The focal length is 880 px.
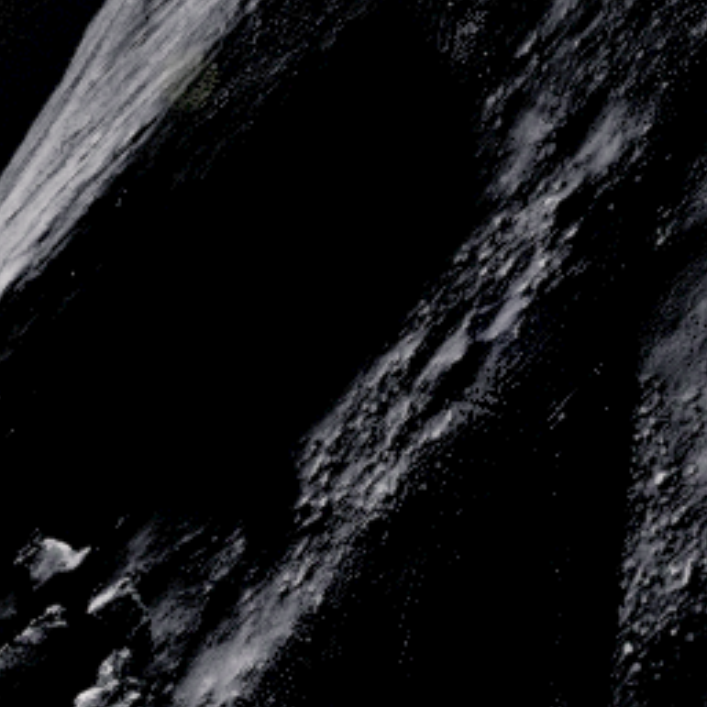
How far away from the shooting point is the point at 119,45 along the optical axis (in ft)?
84.0

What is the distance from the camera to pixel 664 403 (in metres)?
5.76

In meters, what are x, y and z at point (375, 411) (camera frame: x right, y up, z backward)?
(0.16, -0.42, -7.82)

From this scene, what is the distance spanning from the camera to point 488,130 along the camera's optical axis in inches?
337

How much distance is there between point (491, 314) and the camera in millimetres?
7228

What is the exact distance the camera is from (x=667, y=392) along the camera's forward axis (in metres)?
5.77

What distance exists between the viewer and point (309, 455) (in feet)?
27.2

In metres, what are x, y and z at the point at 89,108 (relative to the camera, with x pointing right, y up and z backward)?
(-7.40, 6.88, -23.38)

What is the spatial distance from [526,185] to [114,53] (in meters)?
21.3

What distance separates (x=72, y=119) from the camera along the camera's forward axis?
24.3 meters

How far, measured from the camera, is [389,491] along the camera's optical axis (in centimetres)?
706

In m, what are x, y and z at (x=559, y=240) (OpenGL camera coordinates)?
(1.63, 0.95, -7.03)

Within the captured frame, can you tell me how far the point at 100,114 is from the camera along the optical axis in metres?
21.8

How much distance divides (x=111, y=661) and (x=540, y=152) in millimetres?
6062
